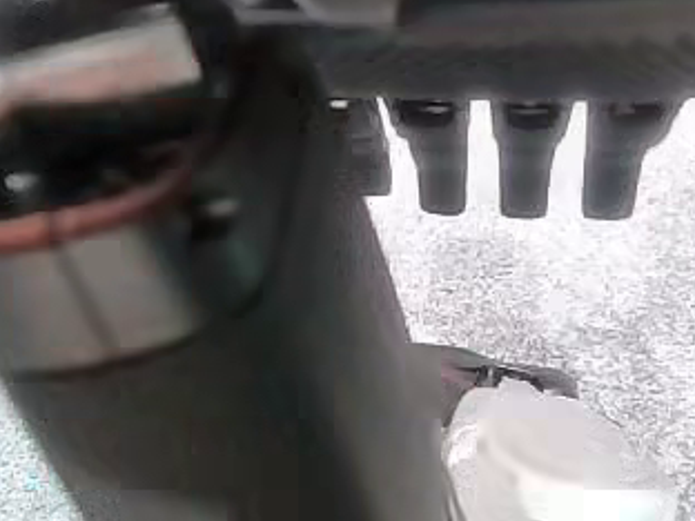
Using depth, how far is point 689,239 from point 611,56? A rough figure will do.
Somewhere around 57 cm.
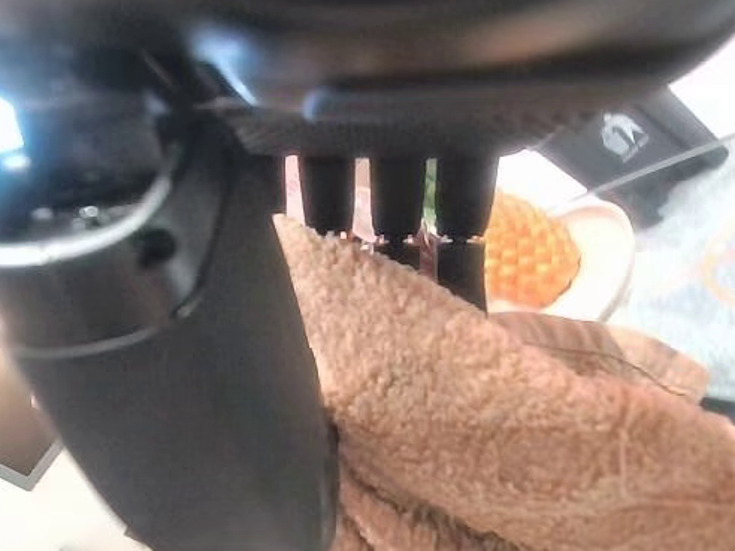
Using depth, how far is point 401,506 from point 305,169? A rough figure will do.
Somewhere around 8 cm.
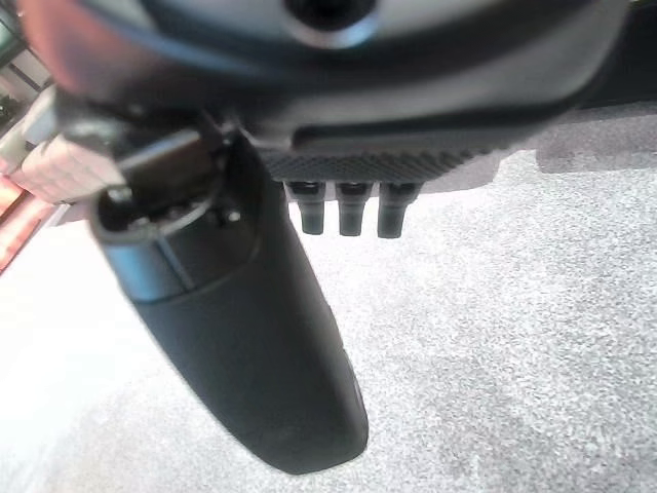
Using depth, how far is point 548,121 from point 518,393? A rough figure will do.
Somewhere around 44 cm.
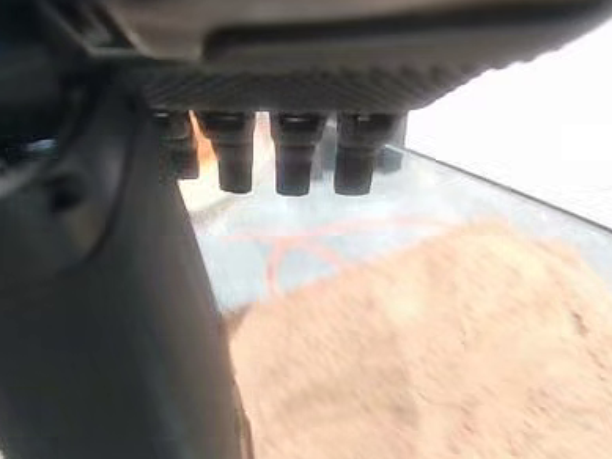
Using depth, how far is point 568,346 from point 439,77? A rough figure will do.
Somewhere around 21 cm.
